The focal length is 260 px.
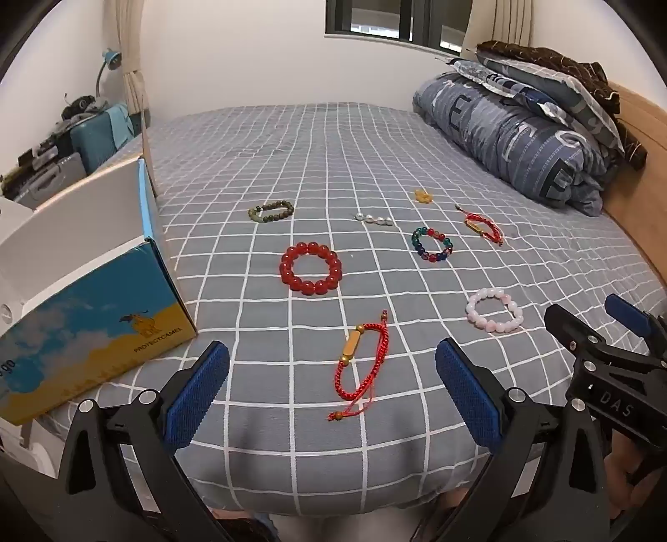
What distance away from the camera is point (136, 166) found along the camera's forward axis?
24.9cm

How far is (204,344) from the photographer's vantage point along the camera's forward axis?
204 mm

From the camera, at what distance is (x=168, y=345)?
0.638 feet

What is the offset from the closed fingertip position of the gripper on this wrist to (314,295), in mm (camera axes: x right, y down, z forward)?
(-17, -13, 124)

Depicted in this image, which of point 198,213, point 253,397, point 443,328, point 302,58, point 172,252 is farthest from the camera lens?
point 302,58

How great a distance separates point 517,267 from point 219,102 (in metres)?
1.359

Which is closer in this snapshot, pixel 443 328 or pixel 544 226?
pixel 443 328

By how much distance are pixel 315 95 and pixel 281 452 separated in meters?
1.306

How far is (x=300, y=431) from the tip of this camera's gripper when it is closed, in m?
0.081

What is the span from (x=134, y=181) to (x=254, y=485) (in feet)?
1.234

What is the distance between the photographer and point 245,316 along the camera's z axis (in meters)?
0.229

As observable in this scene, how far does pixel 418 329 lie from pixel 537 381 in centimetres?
14.2

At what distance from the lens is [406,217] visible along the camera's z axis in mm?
377

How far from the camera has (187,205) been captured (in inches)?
15.27

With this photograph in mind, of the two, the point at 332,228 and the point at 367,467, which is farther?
the point at 332,228

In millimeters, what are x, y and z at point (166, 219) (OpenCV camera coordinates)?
(-270, -89, 350)

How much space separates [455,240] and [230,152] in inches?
25.41

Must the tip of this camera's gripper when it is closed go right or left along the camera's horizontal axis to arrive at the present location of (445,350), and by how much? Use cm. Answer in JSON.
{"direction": "right", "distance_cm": 5.1}

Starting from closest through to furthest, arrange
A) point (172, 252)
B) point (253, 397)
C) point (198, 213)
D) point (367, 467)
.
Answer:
point (367, 467), point (253, 397), point (172, 252), point (198, 213)

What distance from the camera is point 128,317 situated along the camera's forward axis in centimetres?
15.0

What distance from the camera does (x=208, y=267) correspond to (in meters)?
0.276

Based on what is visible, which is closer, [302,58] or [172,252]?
[172,252]

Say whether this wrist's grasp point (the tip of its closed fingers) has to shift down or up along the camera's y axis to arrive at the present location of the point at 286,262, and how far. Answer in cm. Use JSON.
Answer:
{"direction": "up", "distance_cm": 4.7}

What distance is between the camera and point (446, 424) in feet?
0.508

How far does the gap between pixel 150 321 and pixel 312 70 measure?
1.245 metres

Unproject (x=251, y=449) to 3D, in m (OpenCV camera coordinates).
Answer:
(-0.056, 0.122, 0.141)

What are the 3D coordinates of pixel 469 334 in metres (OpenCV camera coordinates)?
(0.135, 0.059, 0.222)
